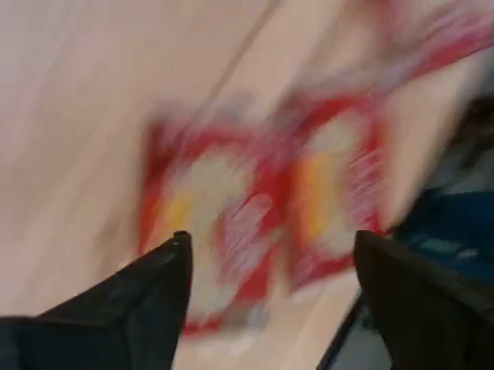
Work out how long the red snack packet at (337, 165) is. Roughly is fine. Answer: 16 centimetres.
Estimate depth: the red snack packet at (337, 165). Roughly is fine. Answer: 28 centimetres.
